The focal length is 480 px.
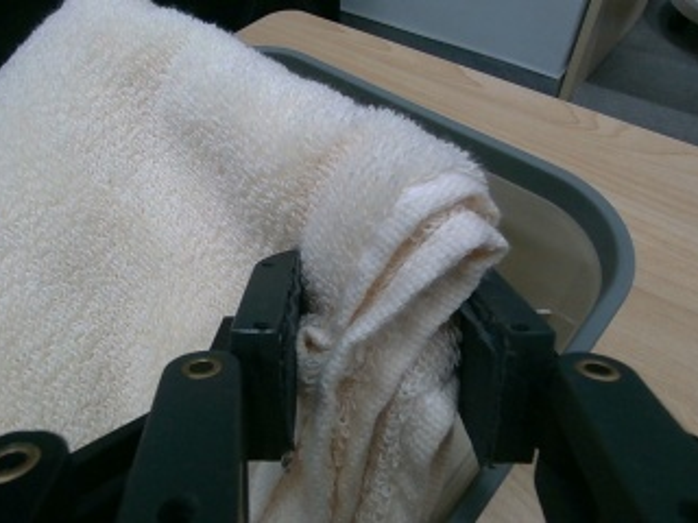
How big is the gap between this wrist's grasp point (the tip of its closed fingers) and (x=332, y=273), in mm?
22

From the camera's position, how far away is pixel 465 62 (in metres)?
1.37

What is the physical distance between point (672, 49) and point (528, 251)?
165.7 cm

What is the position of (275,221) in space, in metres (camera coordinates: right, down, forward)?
(-0.018, -0.010, 0.113)

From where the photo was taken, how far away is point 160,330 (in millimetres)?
128

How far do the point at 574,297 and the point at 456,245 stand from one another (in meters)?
0.09

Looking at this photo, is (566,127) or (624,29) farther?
(624,29)

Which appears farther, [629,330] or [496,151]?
[629,330]

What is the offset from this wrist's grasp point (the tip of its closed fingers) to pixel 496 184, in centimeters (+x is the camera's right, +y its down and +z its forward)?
(4.9, -3.4, 5.9)

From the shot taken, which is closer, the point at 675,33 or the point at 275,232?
the point at 275,232

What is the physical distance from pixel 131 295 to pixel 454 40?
141.1 centimetres

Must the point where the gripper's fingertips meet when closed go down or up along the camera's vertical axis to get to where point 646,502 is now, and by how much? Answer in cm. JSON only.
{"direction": "down", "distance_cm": 1.7}

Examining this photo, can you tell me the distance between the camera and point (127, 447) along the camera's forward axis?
0.210 ft

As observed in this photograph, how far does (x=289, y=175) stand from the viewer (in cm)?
10.8

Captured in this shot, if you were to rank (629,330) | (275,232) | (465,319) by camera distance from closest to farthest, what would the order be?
1. (465,319)
2. (275,232)
3. (629,330)

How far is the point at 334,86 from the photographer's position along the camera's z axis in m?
0.20

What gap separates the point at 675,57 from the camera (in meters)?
1.40

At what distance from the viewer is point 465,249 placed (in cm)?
8.4

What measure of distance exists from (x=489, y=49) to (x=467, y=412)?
4.637 feet

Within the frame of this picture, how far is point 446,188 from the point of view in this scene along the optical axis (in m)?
0.09

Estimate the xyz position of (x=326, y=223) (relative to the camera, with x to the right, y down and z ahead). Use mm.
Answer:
(-5, -8, 96)

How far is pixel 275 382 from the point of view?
75 millimetres

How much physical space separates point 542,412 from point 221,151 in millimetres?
97

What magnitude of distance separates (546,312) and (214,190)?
4.75 inches

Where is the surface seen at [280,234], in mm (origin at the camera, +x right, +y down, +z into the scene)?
(-16, -7, 113)

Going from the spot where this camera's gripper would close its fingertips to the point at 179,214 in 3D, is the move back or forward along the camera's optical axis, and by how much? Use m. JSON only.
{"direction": "forward", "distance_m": 0.023}

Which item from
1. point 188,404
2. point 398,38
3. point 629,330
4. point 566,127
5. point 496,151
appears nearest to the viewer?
point 188,404
